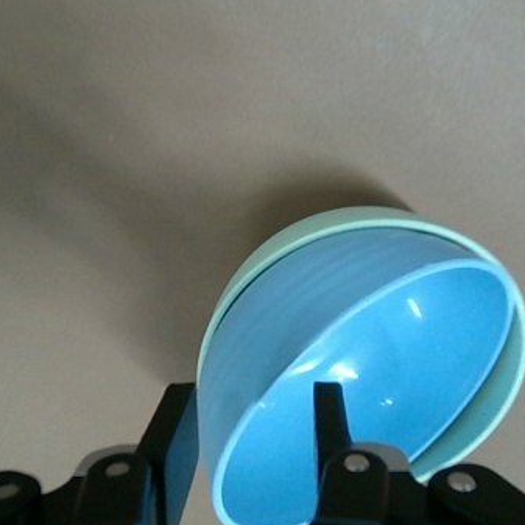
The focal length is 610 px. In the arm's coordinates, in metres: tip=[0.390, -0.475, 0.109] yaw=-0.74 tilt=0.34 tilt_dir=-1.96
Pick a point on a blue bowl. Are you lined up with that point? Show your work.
Blue bowl: at (387, 313)
Spot straight below the gripper: (250, 370)
Error right in the image ≈ 0.065 m
Error up in the image ≈ -0.038 m (measured parallel to the ground, though from here the point appears above the landing spot)
Image right, in the arm's axes = (cos(yaw), sin(yaw)) = (cos(-0.74), sin(-0.74)) = (0.738, -0.674)
Image up, in the arm's axes = (-sin(yaw), cos(yaw)) = (0.674, 0.738)
Move = error right × image right + error up × image up = 0.065 × (0.738, -0.674) + (-0.038) × (0.674, 0.738) = (0.022, -0.072) m
New position = tip + move = (0.390, -0.475) + (0.022, -0.072) = (0.412, -0.547) m
Distance to move = √(0.022² + (-0.072)²) = 0.075 m
Lined up (within 0.02 m)? 0.075 ≥ 0.02, so no
